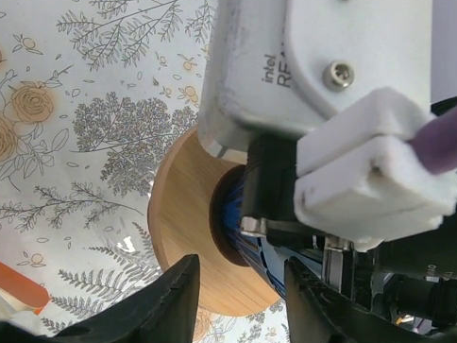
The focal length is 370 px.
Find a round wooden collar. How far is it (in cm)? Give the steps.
Pixel: (231, 290)
Opposite edges: (173, 144), (229, 315)
Size in pixels = √((229 − 173)² + (315 − 144)²) = 180 px
Physical size ≈ 10.1 cm
Depth = focal length × physical size ÷ size in pixels = 370 × 10.1 ÷ 180 = 20.8 cm
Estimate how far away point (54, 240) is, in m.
0.282
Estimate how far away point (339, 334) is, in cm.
7.2
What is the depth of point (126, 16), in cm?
31.6
